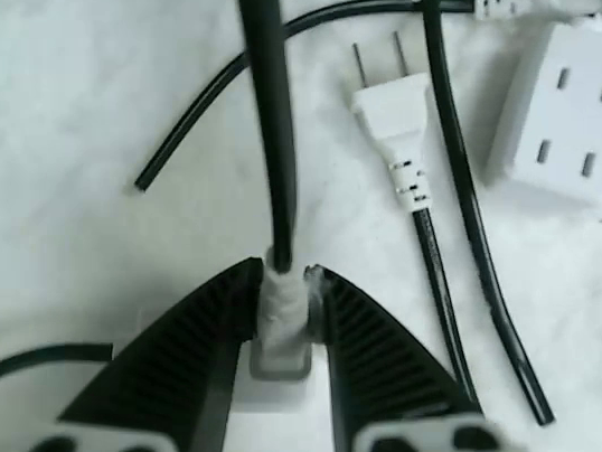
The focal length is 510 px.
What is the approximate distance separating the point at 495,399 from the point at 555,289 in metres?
0.04

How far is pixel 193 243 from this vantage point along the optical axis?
0.16 metres

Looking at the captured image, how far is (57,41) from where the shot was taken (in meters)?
0.16

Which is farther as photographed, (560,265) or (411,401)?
(560,265)

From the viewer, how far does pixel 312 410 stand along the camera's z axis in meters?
0.16

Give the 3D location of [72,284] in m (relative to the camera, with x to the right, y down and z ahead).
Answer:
(-0.071, 0.018, 0.157)

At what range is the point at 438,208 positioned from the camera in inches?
5.96

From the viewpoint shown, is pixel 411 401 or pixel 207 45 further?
pixel 207 45

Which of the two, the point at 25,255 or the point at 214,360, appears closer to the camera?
the point at 214,360

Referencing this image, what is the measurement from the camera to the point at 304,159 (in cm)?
15.3

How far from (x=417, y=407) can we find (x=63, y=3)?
153 millimetres

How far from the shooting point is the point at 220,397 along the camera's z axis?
0.333 ft

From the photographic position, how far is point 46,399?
158mm

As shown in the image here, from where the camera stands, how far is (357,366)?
0.10 meters

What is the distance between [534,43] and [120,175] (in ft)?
0.42

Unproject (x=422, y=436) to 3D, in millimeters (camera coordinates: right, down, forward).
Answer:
(18, 32, 78)
